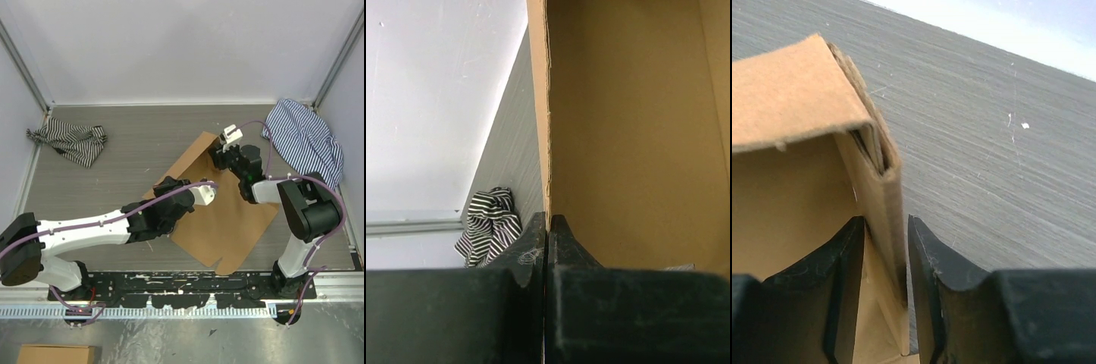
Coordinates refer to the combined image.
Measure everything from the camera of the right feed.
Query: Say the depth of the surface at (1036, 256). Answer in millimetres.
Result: Estimated at 246mm.
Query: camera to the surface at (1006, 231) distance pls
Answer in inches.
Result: Estimated at 10.1in.
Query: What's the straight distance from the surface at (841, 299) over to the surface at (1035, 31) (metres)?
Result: They're about 0.396m apart.
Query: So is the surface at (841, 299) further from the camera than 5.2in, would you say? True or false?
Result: false
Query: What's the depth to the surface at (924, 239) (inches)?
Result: Approximately 4.3in.
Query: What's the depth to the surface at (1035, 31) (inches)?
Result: The depth is 14.6in.
